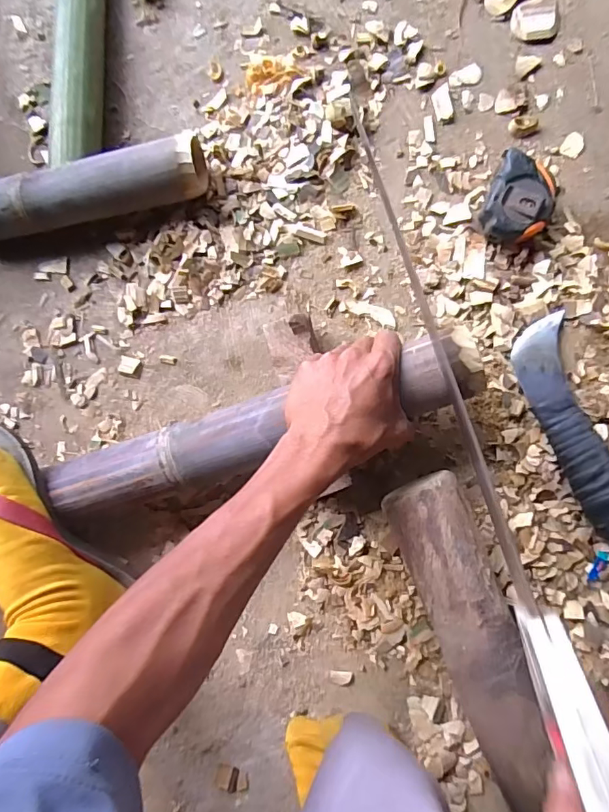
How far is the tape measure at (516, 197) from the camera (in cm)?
45.0
